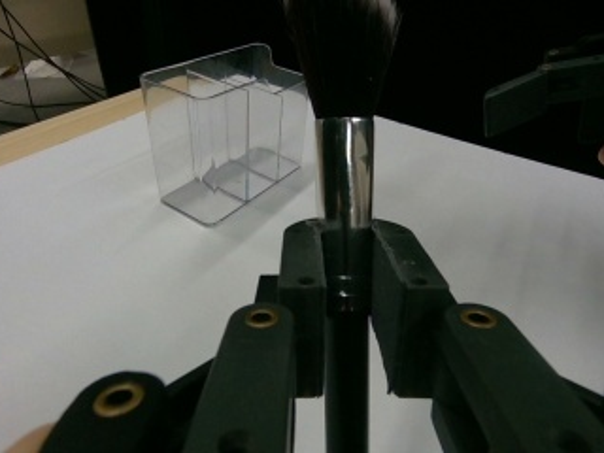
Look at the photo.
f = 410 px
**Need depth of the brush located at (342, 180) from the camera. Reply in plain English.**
The camera sees the brush located at (342, 180) at a depth of 8.4 cm.

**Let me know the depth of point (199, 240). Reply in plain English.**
Point (199, 240) has a depth from the camera of 30.1 cm.

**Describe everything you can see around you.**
Your dark gripper jaws are holding a brush upright, with dark bristles and a shiny silver collar. Behind it, a clear plastic container with dividers stands on a white surface with a light wooden edge. The background is mostly black, with some dark cables at the upper left and part of another dark mechanical piece at the right.

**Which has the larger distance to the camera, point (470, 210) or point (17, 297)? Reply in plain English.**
As for point (470, 210) and point (17, 297), the farther away is point (470, 210).

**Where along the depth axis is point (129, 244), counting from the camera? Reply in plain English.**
Along the camera's viewing axis, point (129, 244) is 29.1 cm out.

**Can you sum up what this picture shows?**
A dark gripper holds a brush upright over a white table, with a clear divided plastic container standing behind it.

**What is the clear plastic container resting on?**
A white tabletop.

